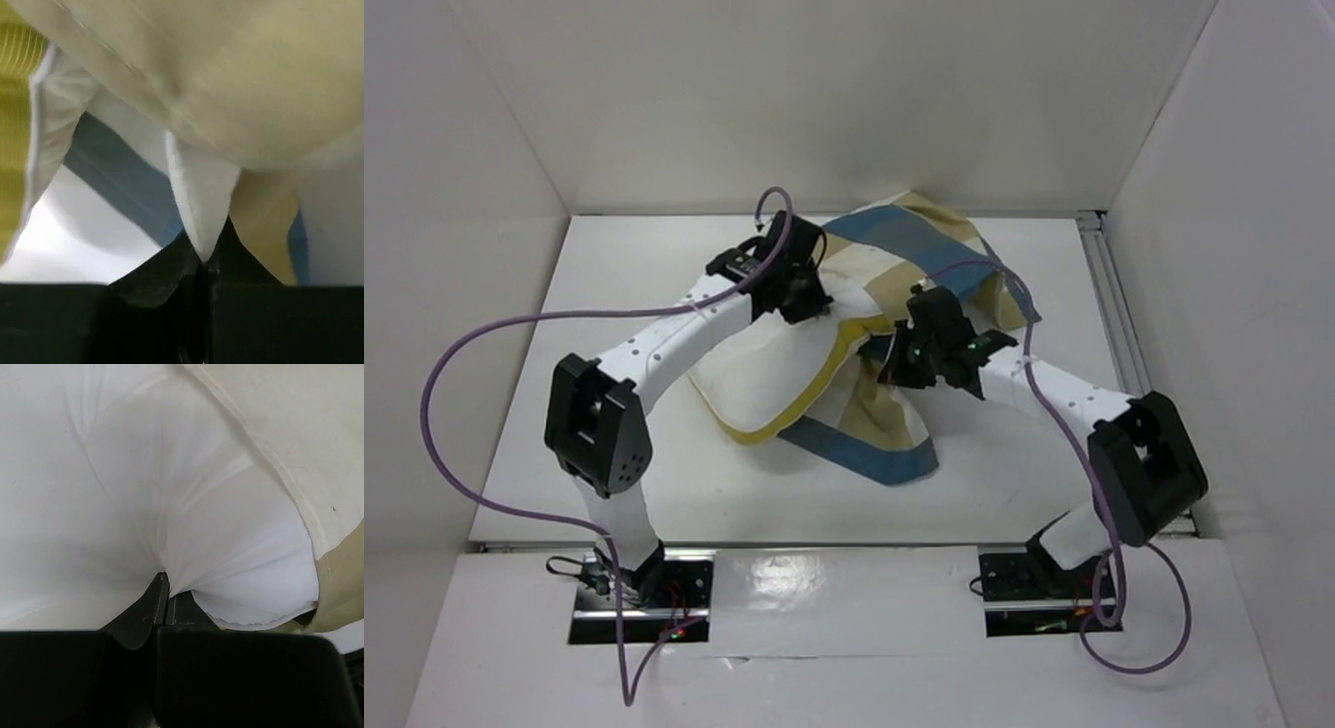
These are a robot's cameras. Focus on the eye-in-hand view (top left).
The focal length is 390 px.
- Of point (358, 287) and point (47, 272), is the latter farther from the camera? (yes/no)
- yes
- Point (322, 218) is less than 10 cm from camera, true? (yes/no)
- no
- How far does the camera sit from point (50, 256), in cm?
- 39.4 cm
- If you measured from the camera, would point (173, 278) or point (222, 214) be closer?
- point (173, 278)
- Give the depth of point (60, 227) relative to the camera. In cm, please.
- 36.9 cm
